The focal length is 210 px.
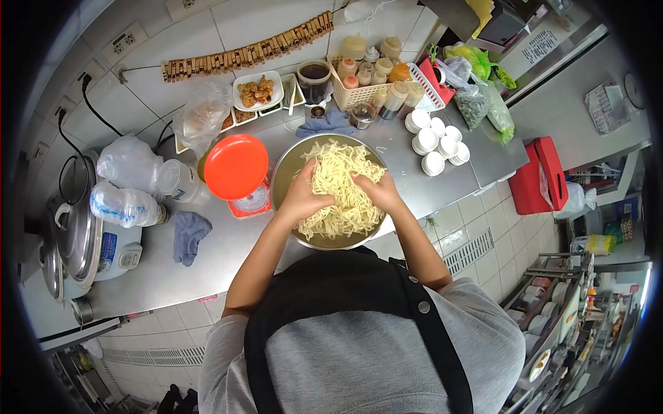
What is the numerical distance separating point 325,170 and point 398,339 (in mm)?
287

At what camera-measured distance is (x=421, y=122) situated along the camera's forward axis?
61.9cm

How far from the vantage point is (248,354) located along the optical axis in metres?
0.184

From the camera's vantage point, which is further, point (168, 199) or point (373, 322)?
point (168, 199)

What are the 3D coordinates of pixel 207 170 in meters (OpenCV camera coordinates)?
(-0.310, -0.088, 0.442)

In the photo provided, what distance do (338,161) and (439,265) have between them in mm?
280

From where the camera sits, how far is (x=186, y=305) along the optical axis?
1.176 meters

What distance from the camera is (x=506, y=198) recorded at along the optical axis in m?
1.601

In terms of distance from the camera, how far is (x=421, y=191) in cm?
66.5

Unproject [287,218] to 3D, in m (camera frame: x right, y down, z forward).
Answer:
(-0.080, 0.019, 0.349)

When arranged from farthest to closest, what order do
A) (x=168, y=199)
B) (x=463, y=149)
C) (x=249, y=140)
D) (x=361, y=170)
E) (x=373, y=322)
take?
(x=463, y=149) → (x=168, y=199) → (x=249, y=140) → (x=361, y=170) → (x=373, y=322)

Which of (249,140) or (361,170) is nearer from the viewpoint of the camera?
(361,170)

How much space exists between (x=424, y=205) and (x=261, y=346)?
2.049 ft

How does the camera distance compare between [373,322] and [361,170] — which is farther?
[361,170]

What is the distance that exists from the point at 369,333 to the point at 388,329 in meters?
0.020

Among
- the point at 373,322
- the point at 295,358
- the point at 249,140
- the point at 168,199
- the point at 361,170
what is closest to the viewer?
the point at 295,358

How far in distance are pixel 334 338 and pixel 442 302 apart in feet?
0.484

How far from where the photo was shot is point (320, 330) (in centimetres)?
20.1

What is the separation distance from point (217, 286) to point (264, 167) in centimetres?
40.1

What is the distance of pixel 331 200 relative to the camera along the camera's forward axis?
1.220 ft

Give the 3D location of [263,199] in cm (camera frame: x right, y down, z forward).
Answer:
(-20.0, -2.2, 57.0)

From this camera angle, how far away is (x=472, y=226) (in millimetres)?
1530

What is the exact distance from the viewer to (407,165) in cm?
67.8
